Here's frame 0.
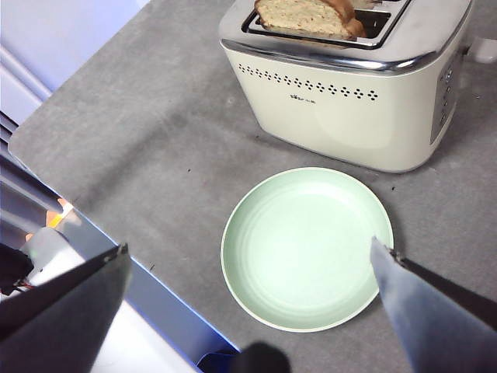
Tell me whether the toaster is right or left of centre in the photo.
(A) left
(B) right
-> B
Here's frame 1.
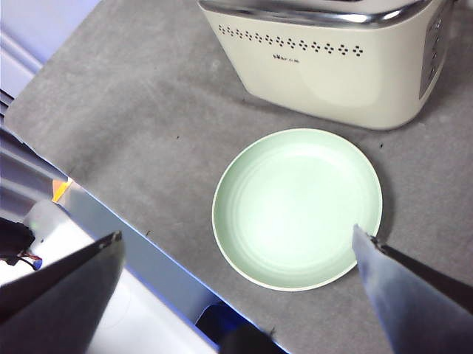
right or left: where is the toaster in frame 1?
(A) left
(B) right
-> B
